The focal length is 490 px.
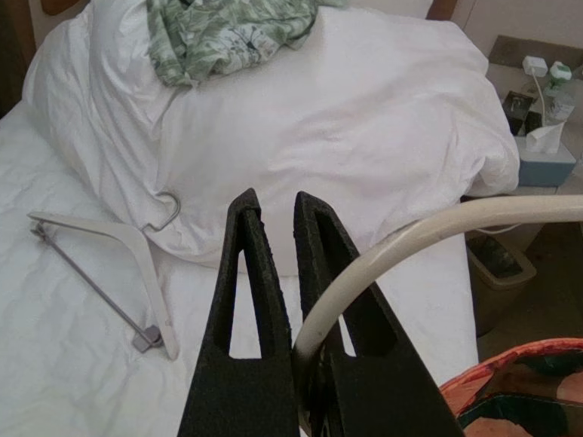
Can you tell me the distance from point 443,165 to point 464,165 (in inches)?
1.85

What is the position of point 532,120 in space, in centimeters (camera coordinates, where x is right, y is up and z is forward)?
(74.7, 30.8, 159.0)

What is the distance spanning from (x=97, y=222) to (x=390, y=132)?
604 mm

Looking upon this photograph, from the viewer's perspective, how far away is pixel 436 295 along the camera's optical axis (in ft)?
3.285

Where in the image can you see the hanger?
(486,214)

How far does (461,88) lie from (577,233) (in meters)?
0.859

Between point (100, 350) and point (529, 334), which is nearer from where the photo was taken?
point (100, 350)

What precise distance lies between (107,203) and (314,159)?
1.446ft

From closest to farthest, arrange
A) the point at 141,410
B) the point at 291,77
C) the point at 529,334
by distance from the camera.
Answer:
1. the point at 141,410
2. the point at 291,77
3. the point at 529,334

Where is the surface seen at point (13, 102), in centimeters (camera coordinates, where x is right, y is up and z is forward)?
(-110.3, 46.2, 183.5)

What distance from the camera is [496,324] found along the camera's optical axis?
1.614m

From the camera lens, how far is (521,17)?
1.496m

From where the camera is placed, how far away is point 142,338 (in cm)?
84.0

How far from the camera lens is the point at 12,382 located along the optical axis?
74.5cm

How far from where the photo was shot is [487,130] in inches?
43.19

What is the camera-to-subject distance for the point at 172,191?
942mm

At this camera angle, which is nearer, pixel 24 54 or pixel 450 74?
pixel 450 74

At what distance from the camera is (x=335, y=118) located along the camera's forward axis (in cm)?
92.2
